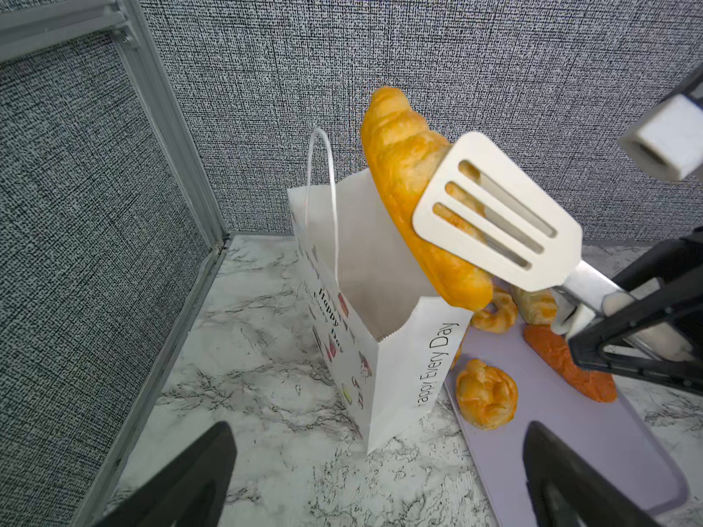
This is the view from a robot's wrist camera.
Which has more distance from the camera: point (245,423) or point (641,131)? Point (245,423)
Range to point (664,416)? I need it in cm. ~40.7 cm
From point (192,297), how far is point (245,423)? I need it in cm. ~32.0 cm
How far is point (192,297) from where the picture was taken? I need it in cm. ~65.4 cm
